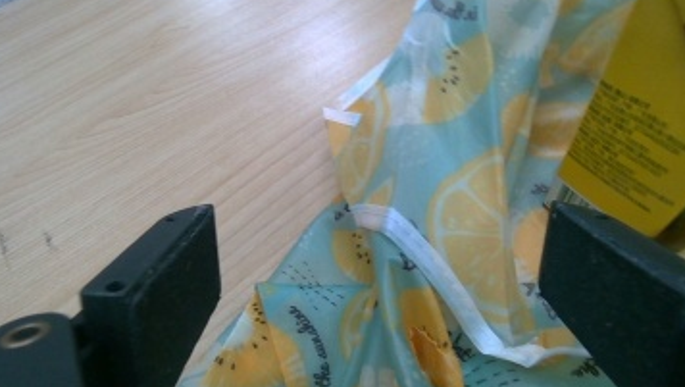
From where the picture was taken, pixel column 653, row 27 is about 11.0 cm away.
In this image, the depth of pixel column 562, row 126 is roughly 20.0 cm.
distance from pixel column 485, row 83 to pixel column 410, row 285 is roughly 8.4 cm
A straight line from pixel column 162, row 287 to pixel column 145, row 305 would be 0.6 cm long.
Of pixel column 162, row 287 and pixel column 410, row 285, the one nearer the lens is pixel column 162, row 287.
Comparing pixel column 145, row 305 with pixel column 485, row 83, the nearer to the camera is pixel column 145, row 305.
Pixel column 87, row 201 has a depth from the camera of 22.1 cm.
